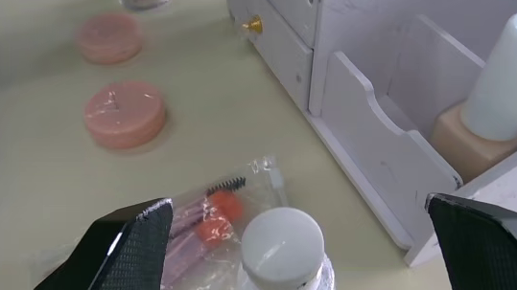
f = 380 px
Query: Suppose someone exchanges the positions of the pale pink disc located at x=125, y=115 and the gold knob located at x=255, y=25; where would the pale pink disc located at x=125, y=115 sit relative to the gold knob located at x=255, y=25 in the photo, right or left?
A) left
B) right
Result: B) right
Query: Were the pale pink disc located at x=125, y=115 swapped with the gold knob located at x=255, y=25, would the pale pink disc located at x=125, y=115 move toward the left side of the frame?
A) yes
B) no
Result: B) no
